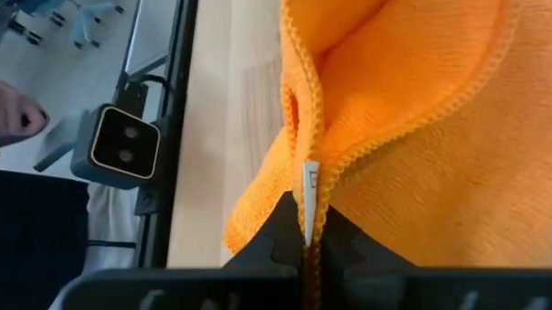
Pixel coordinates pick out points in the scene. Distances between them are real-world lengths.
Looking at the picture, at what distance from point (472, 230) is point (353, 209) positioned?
0.05 metres

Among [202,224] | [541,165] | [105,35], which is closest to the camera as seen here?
[541,165]

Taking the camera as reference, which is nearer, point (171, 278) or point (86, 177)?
point (171, 278)

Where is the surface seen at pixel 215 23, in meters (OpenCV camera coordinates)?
(-0.052, -0.114, 0.253)

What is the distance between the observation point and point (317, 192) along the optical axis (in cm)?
8.3

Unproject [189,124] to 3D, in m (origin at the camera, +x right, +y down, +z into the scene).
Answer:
(-0.067, -0.024, 0.227)

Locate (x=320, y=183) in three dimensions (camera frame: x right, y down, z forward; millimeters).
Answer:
(13, 8, 85)

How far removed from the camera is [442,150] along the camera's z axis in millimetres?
120

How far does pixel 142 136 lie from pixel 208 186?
2.61 inches

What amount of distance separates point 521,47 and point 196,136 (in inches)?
7.47

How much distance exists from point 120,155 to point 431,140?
190 millimetres

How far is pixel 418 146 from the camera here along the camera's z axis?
0.12m

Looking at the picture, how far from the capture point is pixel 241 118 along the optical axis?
197 millimetres

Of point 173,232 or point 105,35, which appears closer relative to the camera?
point 173,232

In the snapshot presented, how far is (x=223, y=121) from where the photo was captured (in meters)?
0.21

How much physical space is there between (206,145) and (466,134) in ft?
0.51

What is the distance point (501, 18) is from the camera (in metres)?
0.11

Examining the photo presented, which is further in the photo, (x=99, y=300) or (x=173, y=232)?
(x=173, y=232)

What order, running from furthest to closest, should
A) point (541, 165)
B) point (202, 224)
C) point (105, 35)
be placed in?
point (105, 35) > point (202, 224) > point (541, 165)

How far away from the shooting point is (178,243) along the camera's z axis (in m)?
0.19

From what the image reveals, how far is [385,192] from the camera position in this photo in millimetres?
120

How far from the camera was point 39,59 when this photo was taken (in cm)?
256.7

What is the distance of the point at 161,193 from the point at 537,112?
0.21m
